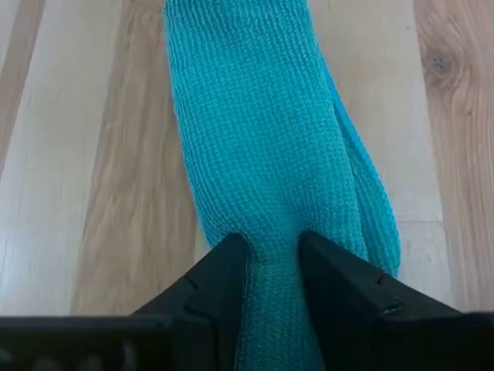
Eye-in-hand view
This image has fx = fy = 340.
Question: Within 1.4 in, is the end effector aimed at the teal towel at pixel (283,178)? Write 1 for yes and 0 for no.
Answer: 1

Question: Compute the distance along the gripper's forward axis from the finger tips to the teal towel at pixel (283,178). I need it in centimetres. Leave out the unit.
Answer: 1.2

